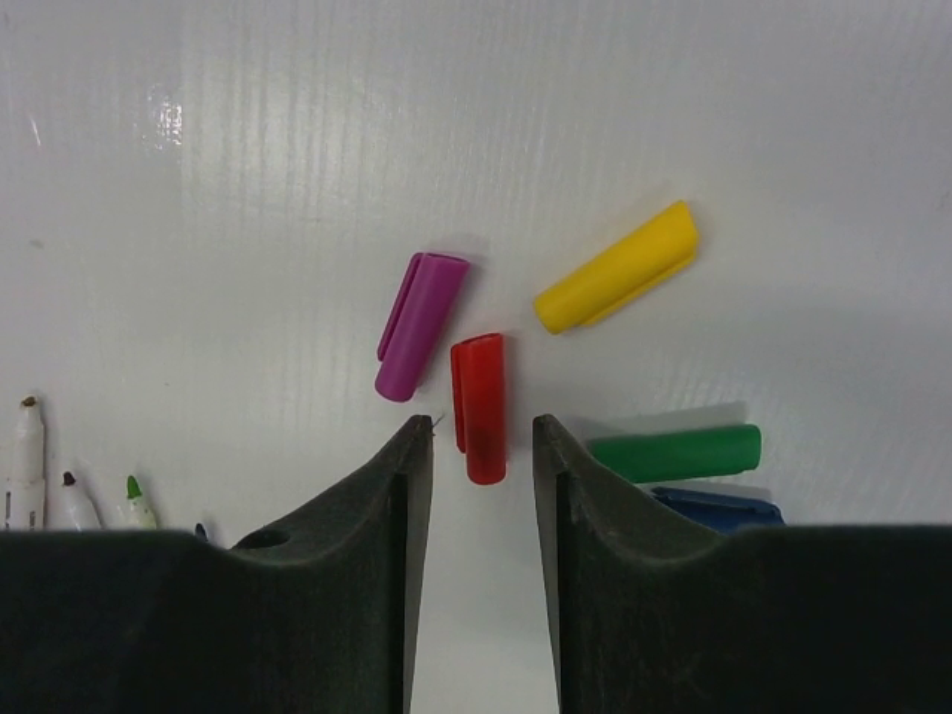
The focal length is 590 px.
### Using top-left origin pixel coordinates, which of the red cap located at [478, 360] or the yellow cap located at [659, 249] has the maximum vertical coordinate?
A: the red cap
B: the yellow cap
A

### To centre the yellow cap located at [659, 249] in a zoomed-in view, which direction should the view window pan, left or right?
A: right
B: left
A

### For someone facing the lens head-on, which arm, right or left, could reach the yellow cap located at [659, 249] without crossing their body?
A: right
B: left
B

